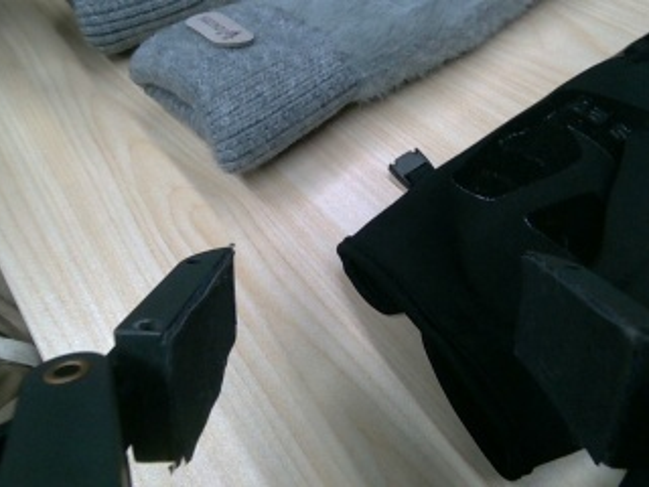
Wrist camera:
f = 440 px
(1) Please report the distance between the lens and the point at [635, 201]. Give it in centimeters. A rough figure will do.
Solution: ~13 cm
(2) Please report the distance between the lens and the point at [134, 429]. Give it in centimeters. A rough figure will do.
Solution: ~7 cm
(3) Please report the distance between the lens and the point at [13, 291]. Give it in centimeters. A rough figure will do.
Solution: ~16 cm
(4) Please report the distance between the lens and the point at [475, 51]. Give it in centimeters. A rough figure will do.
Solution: ~20 cm
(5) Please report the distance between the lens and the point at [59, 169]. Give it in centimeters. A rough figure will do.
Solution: ~19 cm
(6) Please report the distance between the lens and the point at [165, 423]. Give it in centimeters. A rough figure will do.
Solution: ~7 cm
